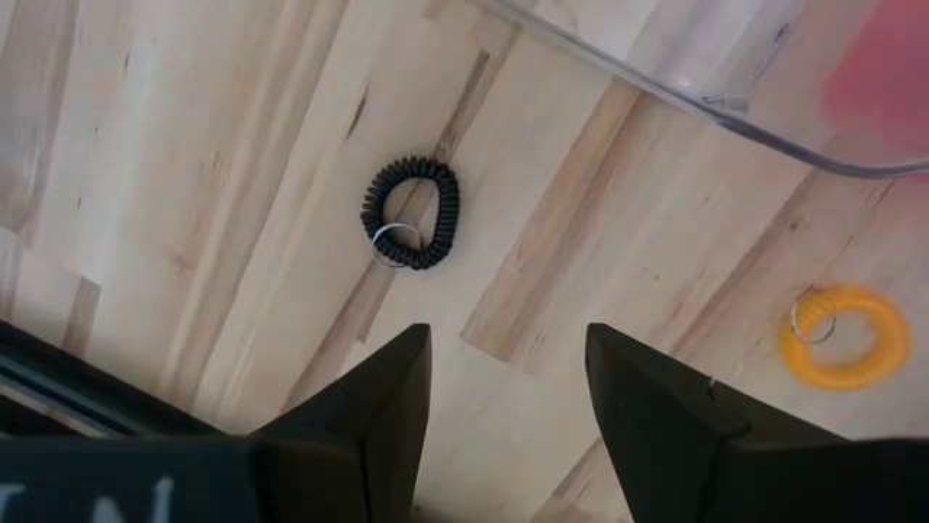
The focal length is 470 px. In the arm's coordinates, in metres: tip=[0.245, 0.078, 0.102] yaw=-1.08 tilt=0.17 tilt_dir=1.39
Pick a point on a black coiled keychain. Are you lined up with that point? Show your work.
Black coiled keychain: pixel (411, 167)
Where the gripper would land: (523, 245)
Gap right in the image ~ -0.051 m
Gap up in the image ~ 0.036 m
Image right, in the arm's axes = (cos(yaw), sin(yaw)) = (cos(-1.08), sin(-1.08)) = (0.471, -0.882)
Image up, in the arm's axes = (-sin(yaw), cos(yaw)) = (0.882, 0.471)
Move = gap right * image right + gap up * image up = -0.051 * (0.471, -0.882) + 0.036 * (0.882, 0.471) = (0.008, 0.062) m
Target = tip + move = (0.245, 0.078) + (0.008, 0.062) = (0.253, 0.140) m
Length of the move = sqrt(0.008**2 + 0.062**2) = 0.063 m
Lined up (within 0.02 m)? 0.063 >= 0.02, so no
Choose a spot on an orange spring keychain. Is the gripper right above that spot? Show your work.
Orange spring keychain: pixel (844, 299)
Where the gripper would land: (523, 245)
Gap right in the image ~ 0.144 m
Gap up in the image ~ -0.020 m
Image right, in the arm's axes = (cos(yaw), sin(yaw)) = (cos(-1.08), sin(-1.08)) = (0.471, -0.882)
Image up, in the arm's axes = (-sin(yaw), cos(yaw)) = (0.882, 0.471)
Move = gap right * image right + gap up * image up = 0.144 * (0.471, -0.882) + (-0.020) * (0.882, 0.471) = (0.050, -0.136) m
Target = tip + move = (0.245, 0.078) + (0.050, -0.136) = (0.295, -0.058) m
Length of the move = sqrt(0.050**2 + (-0.136)**2) = 0.145 m
Lined up (within 0.02 m)? 0.145 >= 0.02, so no
